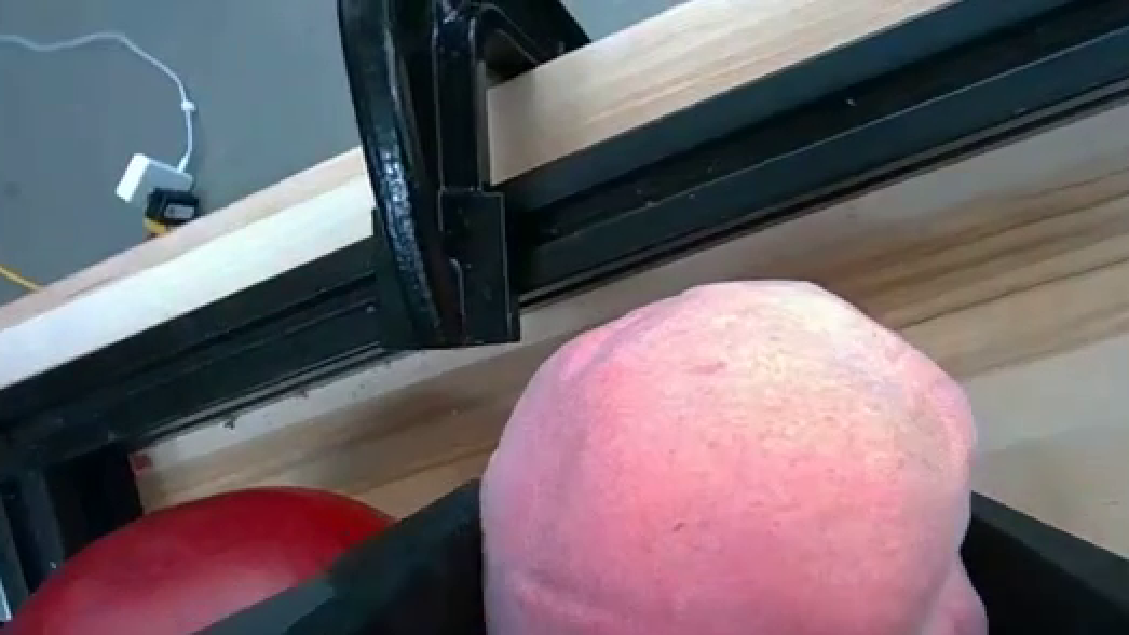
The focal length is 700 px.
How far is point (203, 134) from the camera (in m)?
1.126
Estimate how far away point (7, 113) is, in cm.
122.6
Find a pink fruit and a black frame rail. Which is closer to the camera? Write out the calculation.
Pink fruit: pixel (739, 623), depth ~ 7.0 cm
Black frame rail: pixel (994, 68), depth ~ 10.7 cm
Depths: 7.0 < 10.7
Answer: pink fruit
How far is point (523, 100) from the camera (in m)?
0.132
